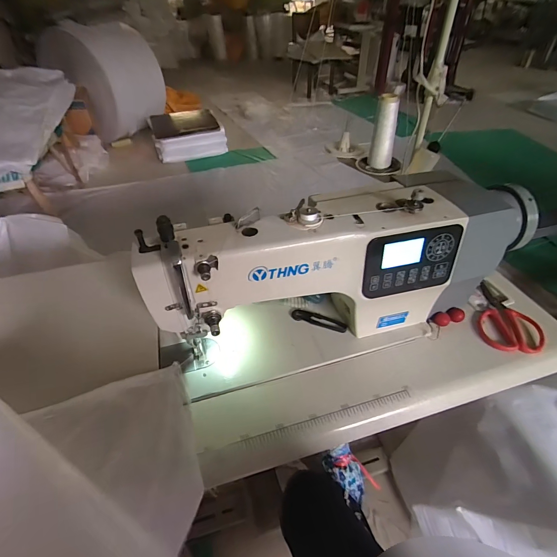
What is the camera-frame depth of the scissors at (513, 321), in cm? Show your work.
Edges: (479, 289), (545, 342)
Real size parallel to the image plane: about 15.6 cm
Size in the image = sqrt((545 - 479)^2 + (342 - 289)^2) = 85 px
Focal length: about 330 px
Distance = focal length * real size / size in the image = 330 * 15.6 / 85 = 60.6 cm
